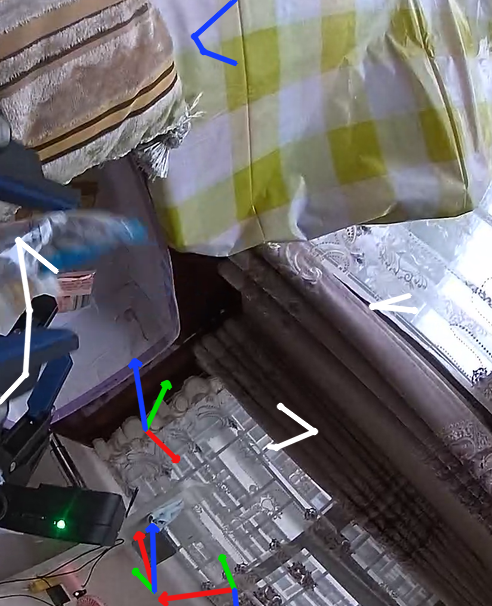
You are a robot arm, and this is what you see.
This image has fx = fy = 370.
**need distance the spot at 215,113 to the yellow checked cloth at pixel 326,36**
approx. 130 mm

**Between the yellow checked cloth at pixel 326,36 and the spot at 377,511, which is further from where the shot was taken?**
the spot at 377,511

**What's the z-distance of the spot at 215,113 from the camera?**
approx. 227 mm

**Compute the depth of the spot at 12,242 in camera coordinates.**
approx. 109 mm

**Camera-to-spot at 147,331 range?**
approx. 468 mm

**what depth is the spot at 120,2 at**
approx. 99 mm

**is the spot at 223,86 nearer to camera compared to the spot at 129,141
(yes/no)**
no

